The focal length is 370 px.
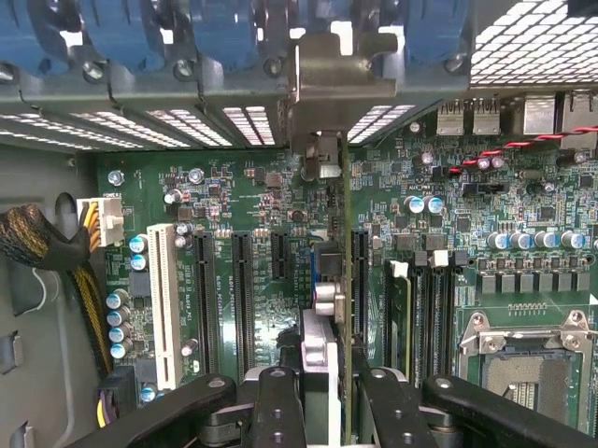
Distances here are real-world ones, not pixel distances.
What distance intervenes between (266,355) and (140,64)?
164 mm

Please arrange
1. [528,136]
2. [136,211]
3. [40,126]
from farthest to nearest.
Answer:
[136,211] → [528,136] → [40,126]

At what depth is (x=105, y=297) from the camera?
0.639 ft

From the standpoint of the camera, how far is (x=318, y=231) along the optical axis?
0.644 feet

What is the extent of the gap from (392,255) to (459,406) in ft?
0.361

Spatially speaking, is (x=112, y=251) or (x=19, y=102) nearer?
(x=19, y=102)

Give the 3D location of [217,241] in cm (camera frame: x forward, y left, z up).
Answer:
(19.6, 4.3, -0.7)

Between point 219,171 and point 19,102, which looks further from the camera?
point 219,171

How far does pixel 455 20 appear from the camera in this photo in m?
0.070

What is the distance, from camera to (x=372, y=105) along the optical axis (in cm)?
9.4

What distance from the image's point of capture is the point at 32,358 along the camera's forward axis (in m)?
0.153

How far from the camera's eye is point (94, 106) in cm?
9.1

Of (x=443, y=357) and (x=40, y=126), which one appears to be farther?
(x=443, y=357)

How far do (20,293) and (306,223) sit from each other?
12.9 centimetres

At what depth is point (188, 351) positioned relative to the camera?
19.3 cm

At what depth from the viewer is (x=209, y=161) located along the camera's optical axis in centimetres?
19.3

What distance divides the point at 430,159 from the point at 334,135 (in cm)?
8.2

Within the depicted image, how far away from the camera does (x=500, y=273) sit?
0.200 meters

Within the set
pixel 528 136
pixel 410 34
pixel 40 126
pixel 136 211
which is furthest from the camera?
pixel 136 211

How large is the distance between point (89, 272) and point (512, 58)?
200 millimetres

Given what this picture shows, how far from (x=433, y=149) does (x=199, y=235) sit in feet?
0.427

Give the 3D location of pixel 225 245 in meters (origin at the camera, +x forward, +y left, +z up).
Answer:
(0.197, 0.039, -0.009)

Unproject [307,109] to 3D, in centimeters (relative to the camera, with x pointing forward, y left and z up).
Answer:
(9.5, -0.3, 3.1)
